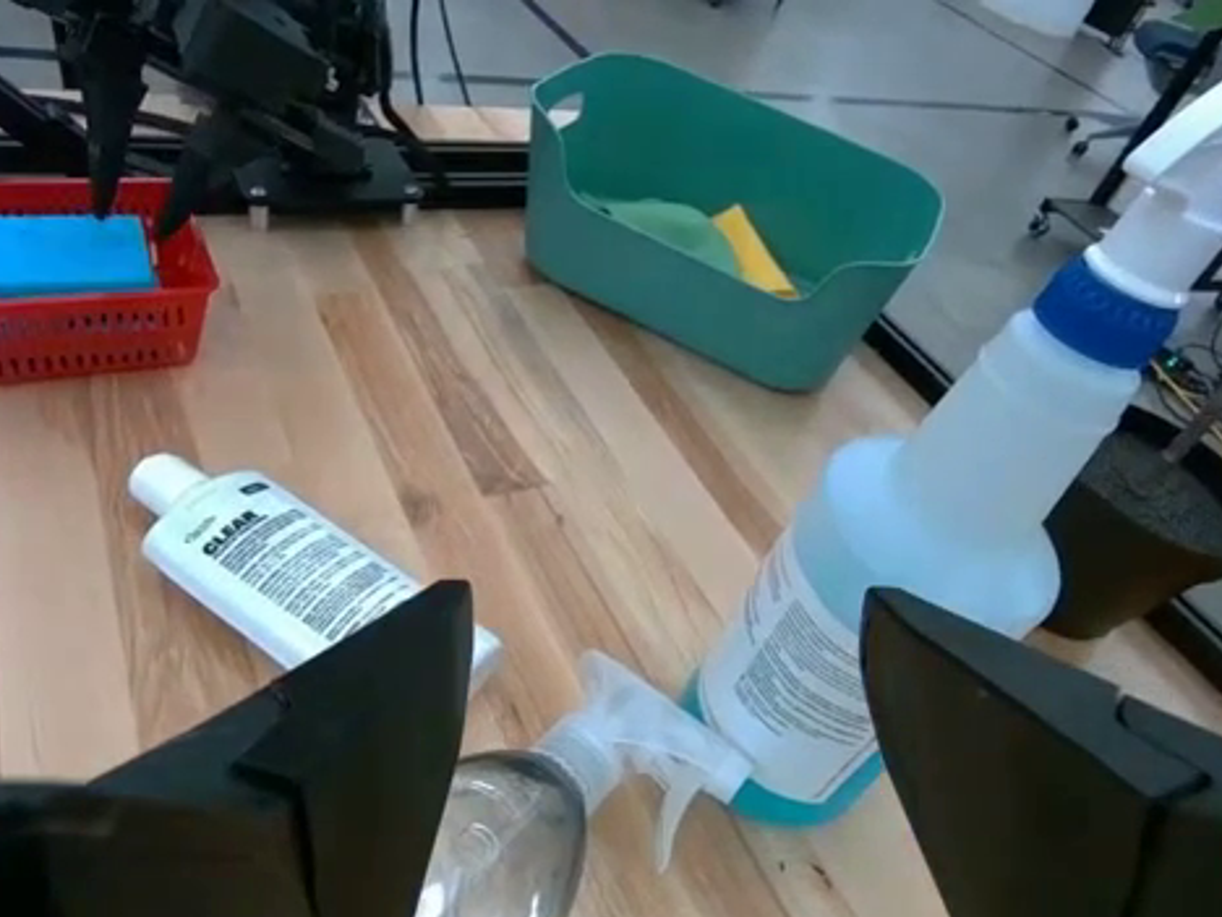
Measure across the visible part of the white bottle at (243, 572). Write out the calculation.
Actual span ≈ 6.1 cm
Edges: (214, 612), (298, 499)
Span in pixels = √((298 - 214)² + (612 - 499)²) = 141 px
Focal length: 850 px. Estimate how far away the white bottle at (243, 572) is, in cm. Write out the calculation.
Distance from the camera = focal length × actual span / span in pixels = 850 × 6.1 / 141 = 36.8 cm
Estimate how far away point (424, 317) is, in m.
0.556
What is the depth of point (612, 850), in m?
0.338
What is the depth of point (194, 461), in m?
0.425
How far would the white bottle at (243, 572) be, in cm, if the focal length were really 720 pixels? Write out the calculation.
Distance from the camera = focal length × actual span / span in pixels = 720 × 6.1 / 141 = 31.1 cm
